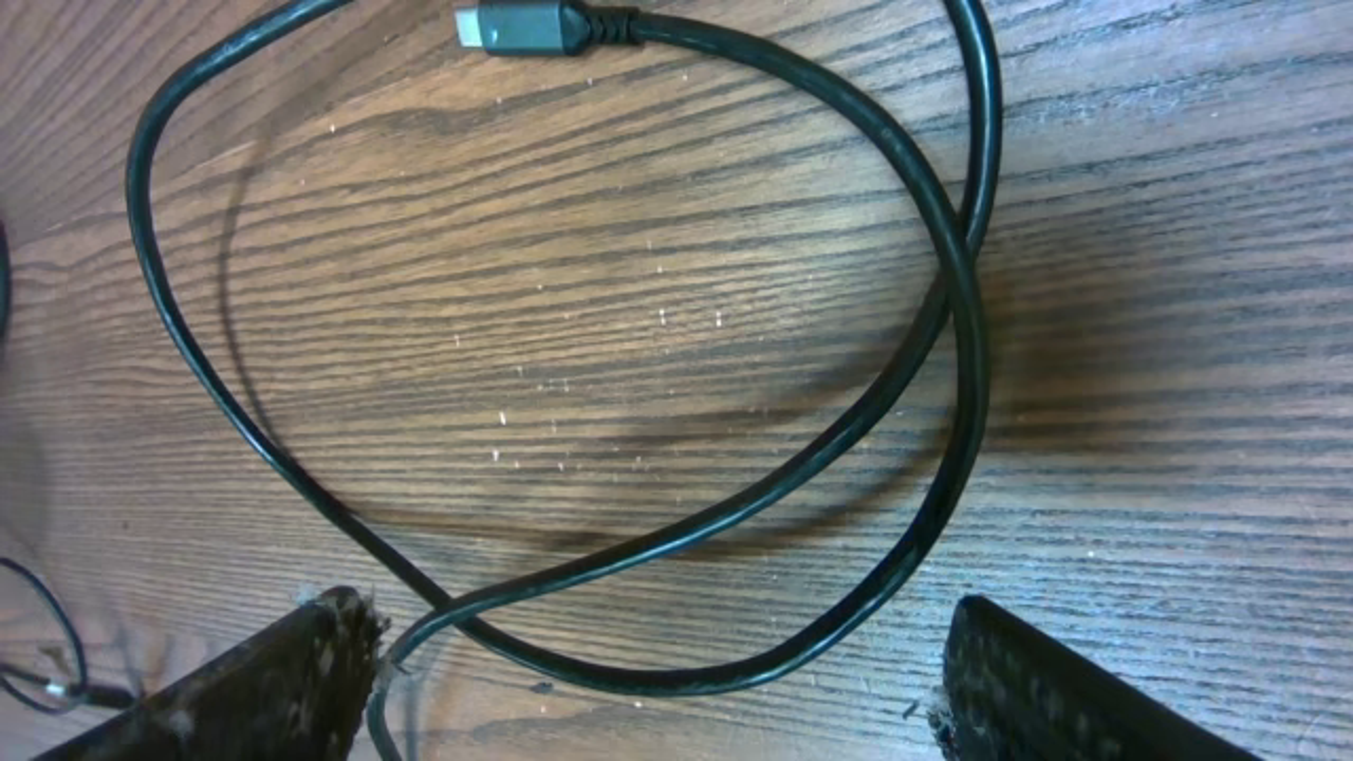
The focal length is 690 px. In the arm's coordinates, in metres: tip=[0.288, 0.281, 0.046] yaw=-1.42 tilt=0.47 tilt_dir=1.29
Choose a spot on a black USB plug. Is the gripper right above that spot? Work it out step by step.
Black USB plug: at (561, 39)
Going straight down, the gripper lands at: (755, 520)
Offset right in the image ≈ -0.047 m
Offset up in the image ≈ 0.089 m
Image right, in the arm's axes = (cos(yaw), sin(yaw)) = (cos(-1.42), sin(-1.42)) = (0.150, -0.989)
Image up, in the arm's axes = (-sin(yaw), cos(yaw)) = (0.989, 0.150)
Move = offset right · image right + offset up · image up = -0.047 · (0.150, -0.989) + 0.089 · (0.989, 0.150) = (0.081, 0.060) m
Goal = tip + move = (0.288, 0.281) + (0.081, 0.060) = (0.369, 0.341) m
Distance to move = √(0.081² + 0.060²) = 0.101 m
Lined up (within 0.02 m)? 0.101 ≥ 0.02, so no
